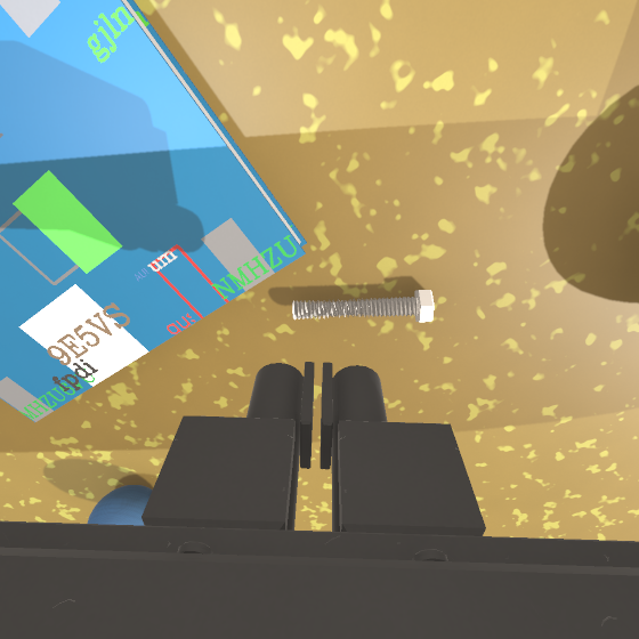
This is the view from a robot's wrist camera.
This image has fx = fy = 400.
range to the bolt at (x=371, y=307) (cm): 15.7
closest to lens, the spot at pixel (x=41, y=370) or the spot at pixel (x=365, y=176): spot at pixel (x=365, y=176)
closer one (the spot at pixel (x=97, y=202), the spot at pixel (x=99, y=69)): spot at pixel (x=99, y=69)
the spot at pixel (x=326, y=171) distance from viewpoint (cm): 13.9
